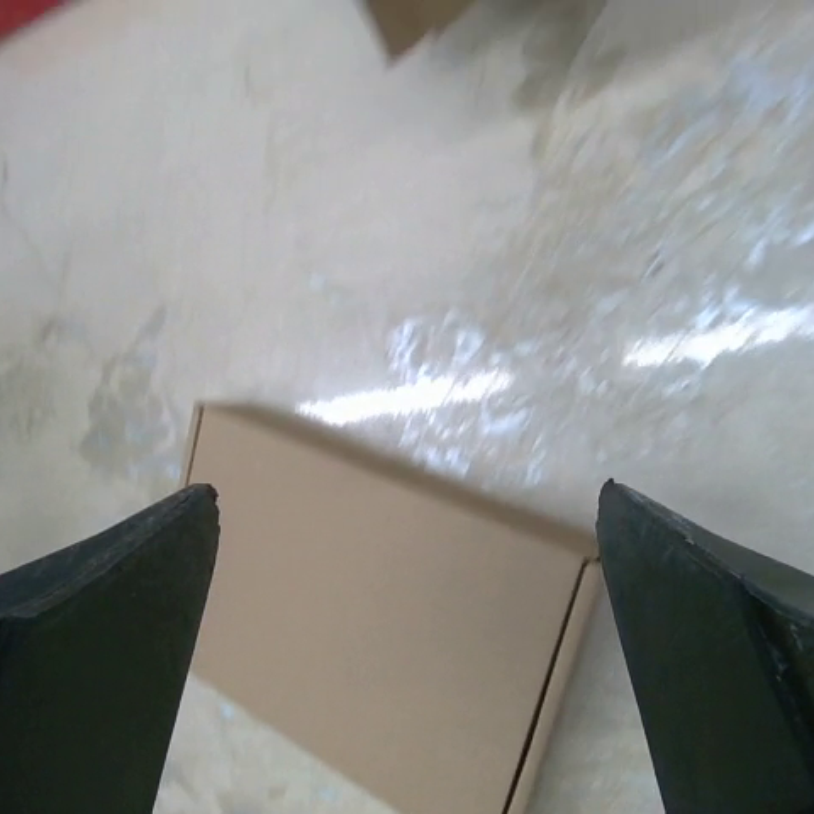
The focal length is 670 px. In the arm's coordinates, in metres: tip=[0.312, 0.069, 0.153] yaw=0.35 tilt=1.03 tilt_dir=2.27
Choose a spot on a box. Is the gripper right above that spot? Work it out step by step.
Box: pixel (399, 614)
Going straight down, the gripper lands at: (576, 479)
Gap right in the picture ≈ -0.065 m
Gap up in the picture ≈ -0.056 m
Picture right, in the arm's axes = (cos(yaw), sin(yaw)) = (cos(0.35), sin(0.35)) = (0.939, 0.343)
Picture up, in the arm's axes = (-sin(yaw), cos(yaw)) = (-0.343, 0.939)
Move = gap right × picture right + gap up × picture up = -0.065 × (0.939, 0.343) + (-0.056) × (-0.343, 0.939) = (-0.042, -0.075) m
Target = tip + move = (0.312, 0.069) + (-0.042, -0.075) = (0.270, -0.006) m
Length of the move = √((-0.042)² + (-0.075)²) = 0.086 m
Lined up (within 0.02 m)? 0.086 ≥ 0.02, so no
